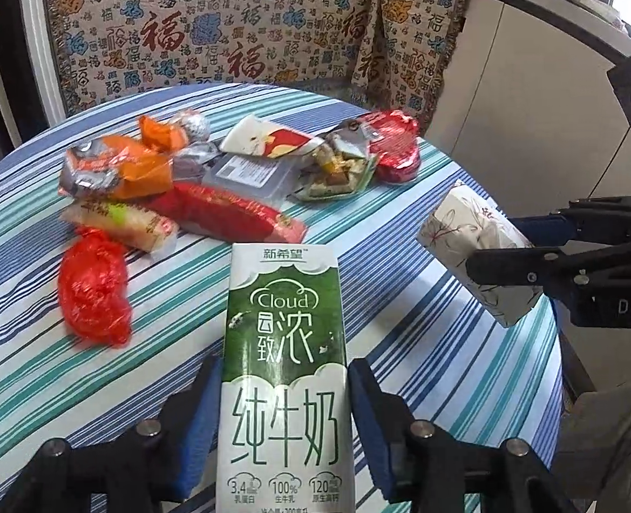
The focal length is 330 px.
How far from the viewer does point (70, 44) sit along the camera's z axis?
1.749 ft

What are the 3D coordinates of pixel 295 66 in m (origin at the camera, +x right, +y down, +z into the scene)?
(-0.051, -0.612, 0.938)

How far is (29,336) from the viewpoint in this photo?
16.2cm

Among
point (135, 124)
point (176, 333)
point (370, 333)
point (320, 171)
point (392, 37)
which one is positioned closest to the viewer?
point (176, 333)

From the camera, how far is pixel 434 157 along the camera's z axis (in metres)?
0.400

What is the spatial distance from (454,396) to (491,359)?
0.049 m

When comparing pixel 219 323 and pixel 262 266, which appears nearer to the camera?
pixel 262 266

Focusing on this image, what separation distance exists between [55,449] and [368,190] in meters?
0.314

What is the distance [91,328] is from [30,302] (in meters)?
0.086

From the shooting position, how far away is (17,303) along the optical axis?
0.571ft

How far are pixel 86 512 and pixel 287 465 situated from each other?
6.6 cm

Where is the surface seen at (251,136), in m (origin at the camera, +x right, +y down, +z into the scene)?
(-0.054, -0.106, 0.272)

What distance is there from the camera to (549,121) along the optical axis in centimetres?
59.7

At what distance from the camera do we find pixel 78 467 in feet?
0.174

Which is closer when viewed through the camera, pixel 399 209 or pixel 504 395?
pixel 504 395

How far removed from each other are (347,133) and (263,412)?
0.824ft

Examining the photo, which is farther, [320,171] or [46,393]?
[320,171]

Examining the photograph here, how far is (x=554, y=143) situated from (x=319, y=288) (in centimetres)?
79.8

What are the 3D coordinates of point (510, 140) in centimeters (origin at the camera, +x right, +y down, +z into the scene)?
(51.7, -30.9, 72.2)

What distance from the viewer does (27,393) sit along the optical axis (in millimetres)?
138

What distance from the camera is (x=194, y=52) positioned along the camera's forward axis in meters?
0.748

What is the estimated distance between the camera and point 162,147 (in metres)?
0.235

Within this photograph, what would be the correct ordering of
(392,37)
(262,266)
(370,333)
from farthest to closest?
(392,37) > (370,333) > (262,266)
